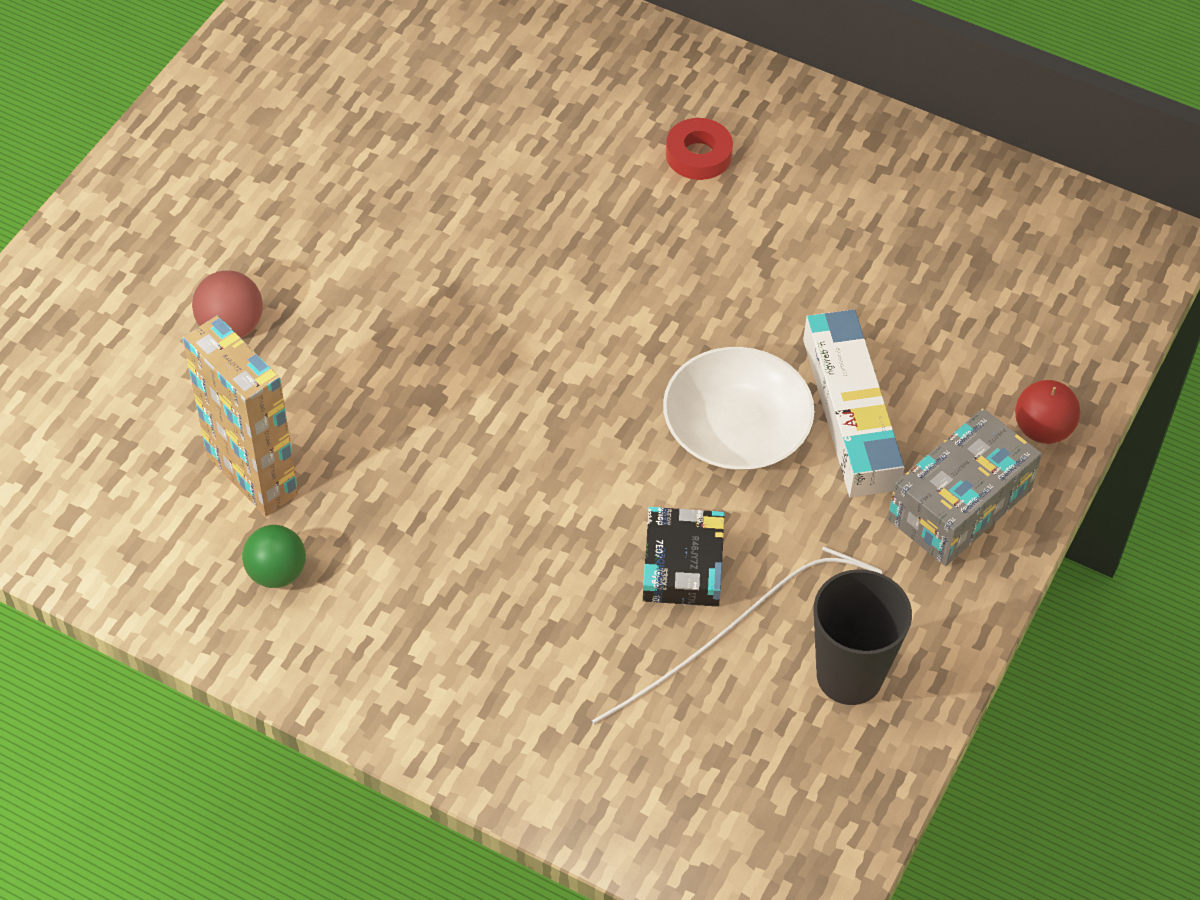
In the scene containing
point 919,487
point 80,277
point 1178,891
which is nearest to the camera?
point 919,487

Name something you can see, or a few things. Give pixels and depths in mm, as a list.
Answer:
- bowl (738, 408): 2293 mm
- ball (228, 301): 2283 mm

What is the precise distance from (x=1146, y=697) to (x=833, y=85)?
0.858m

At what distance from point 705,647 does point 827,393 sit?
0.946 ft

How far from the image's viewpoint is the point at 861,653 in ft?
6.622

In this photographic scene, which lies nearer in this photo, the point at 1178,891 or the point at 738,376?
the point at 738,376

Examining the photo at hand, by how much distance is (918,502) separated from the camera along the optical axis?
2167 millimetres

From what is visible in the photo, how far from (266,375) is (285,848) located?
843 mm

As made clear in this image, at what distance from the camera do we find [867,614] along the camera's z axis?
82.86 inches

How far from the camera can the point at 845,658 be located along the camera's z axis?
2.034 meters

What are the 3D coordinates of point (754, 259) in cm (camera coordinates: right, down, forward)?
(15.4, -18.9, 240.3)

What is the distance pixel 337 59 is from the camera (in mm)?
2550

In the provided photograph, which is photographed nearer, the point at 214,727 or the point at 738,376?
the point at 738,376

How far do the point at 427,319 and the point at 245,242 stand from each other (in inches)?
8.18

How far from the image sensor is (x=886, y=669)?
2.070 metres

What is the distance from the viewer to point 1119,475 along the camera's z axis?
281.4cm

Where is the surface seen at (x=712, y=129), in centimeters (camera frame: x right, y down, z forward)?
(11.5, -32.9, 247.6)

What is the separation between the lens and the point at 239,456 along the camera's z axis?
7.133 feet
